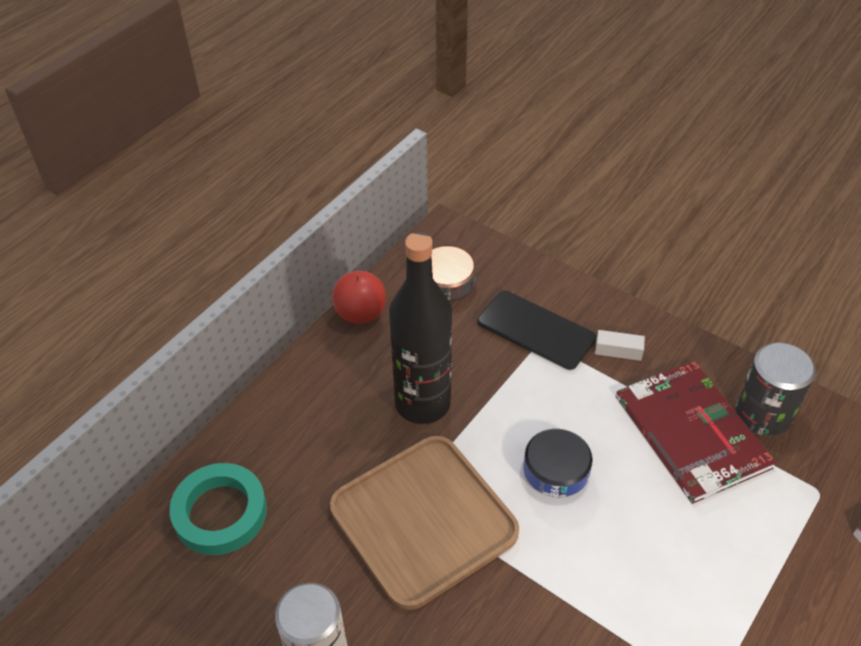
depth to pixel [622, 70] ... 288cm
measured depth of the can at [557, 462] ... 117cm
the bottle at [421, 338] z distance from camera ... 112cm
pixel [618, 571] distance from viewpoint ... 112cm
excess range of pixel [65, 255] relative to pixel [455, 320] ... 100cm
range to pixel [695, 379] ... 128cm
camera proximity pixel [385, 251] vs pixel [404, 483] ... pixel [404, 483]
